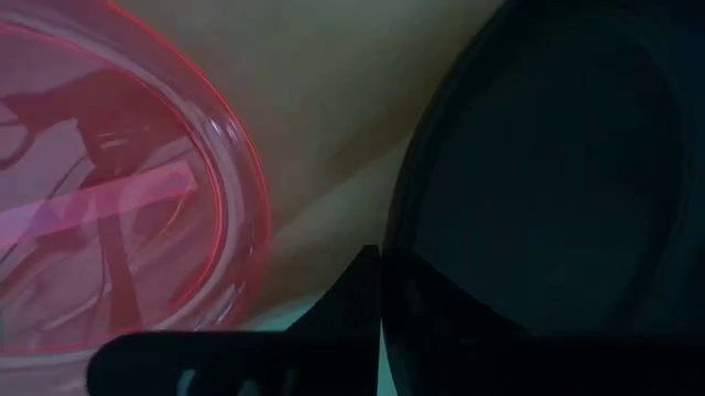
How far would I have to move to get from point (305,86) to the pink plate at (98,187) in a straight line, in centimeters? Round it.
About 9 centimeters.

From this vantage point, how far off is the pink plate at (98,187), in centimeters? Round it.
Looks like 13 centimeters.

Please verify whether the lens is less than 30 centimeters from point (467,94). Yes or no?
Yes.

